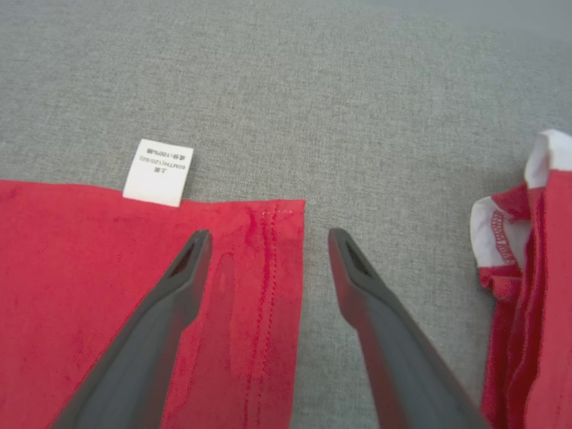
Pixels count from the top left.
Please tell me whether pixel (407, 165) or pixel (51, 264) is farther from the camera.
Answer:
pixel (407, 165)
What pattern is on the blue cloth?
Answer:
The cloth is plain red, not blue.
How far does the camera sit from pixel (183, 42) (cm)? Leave out the unit.
Answer:
17.3
Depth reading at the white care label at (158, 173) (cm)? Leave out the unit.
Answer:
13.6
Distance from camera: which is greater, pixel (130, 236) or pixel (273, 48)?
Answer:
pixel (273, 48)
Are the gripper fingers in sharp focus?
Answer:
No, they're blurry.
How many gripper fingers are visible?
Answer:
Two.
